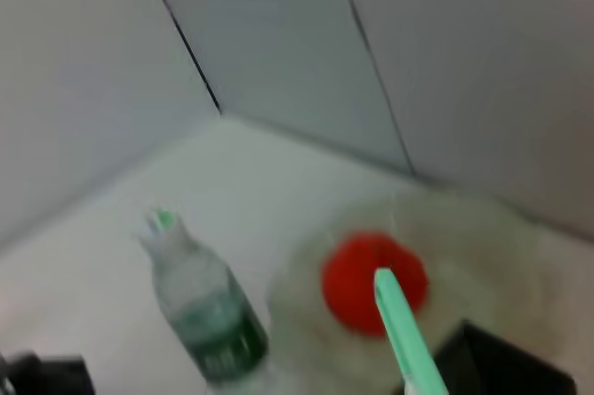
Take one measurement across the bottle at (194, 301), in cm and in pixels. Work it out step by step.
True size ≈ 5.6 cm
Opposite edges: (167, 318), (234, 277)
Apparent size = √((234 − 167)² + (318 − 277)²) = 79 px
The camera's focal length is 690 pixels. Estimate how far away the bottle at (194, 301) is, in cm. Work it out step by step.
Distance = focal length × true size / apparent size = 690 × 5.6 / 79 = 48.9 cm
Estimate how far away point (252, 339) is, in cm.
53.1
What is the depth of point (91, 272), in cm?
77.8
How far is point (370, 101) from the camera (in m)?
0.717
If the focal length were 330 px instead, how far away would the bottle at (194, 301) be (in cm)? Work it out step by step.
Distance = focal length × true size / apparent size = 330 × 5.6 / 79 = 23.4 cm
